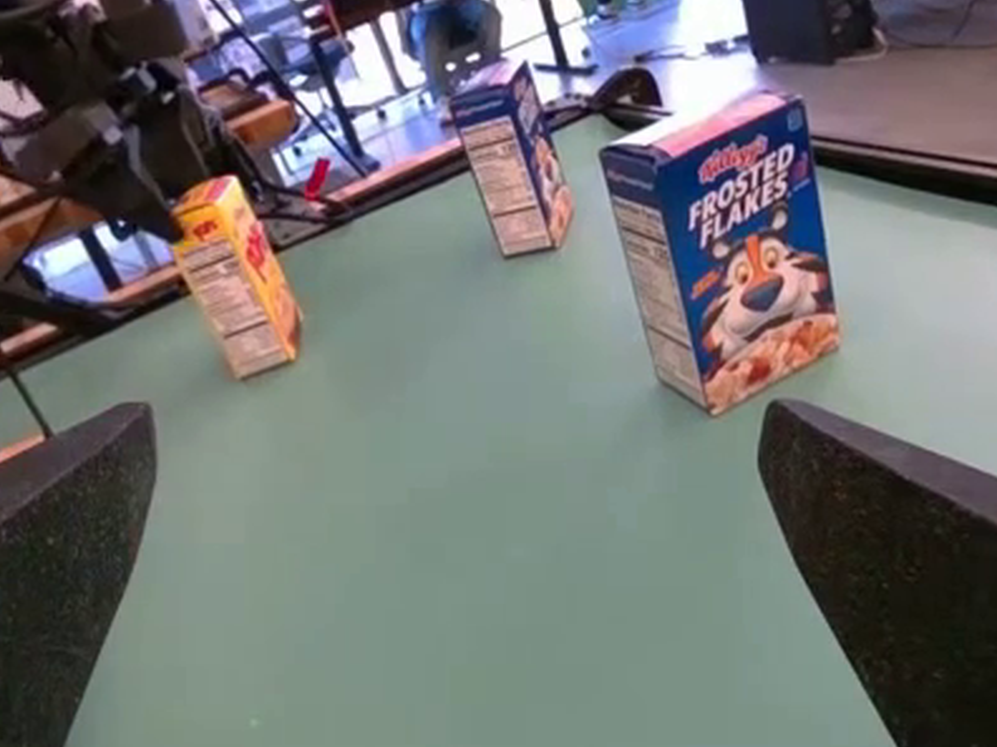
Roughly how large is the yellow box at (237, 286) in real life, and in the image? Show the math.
True span ≈ 13.1 cm
Endpoints: (194, 187), (273, 366)
Span in pixels = √((273 - 194)² + (366 - 187)²) = 196 px
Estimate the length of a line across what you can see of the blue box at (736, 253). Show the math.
True span ≈ 8.3 cm
Endpoints: (634, 281), (824, 230)
Span in pixels = √((824 - 634)² + (281 - 230)²) = 197 px
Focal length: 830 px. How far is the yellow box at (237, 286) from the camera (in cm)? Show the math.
Distance from the camera = focal length × true span / span in pixels = 830 × 13.1 / 196 = 55.5 cm
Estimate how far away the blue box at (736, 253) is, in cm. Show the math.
Distance from the camera = focal length × true span / span in pixels = 830 × 8.3 / 197 = 35.0 cm
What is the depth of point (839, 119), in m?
2.632
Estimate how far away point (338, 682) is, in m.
0.310
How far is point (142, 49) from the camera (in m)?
0.489
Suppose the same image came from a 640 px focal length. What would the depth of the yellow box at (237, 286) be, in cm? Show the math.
Distance from the camera = focal length × true span / span in pixels = 640 × 13.1 / 196 = 42.8 cm
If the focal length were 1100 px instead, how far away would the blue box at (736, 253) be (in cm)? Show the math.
Distance from the camera = focal length × true span / span in pixels = 1100 × 8.3 / 197 = 46.3 cm
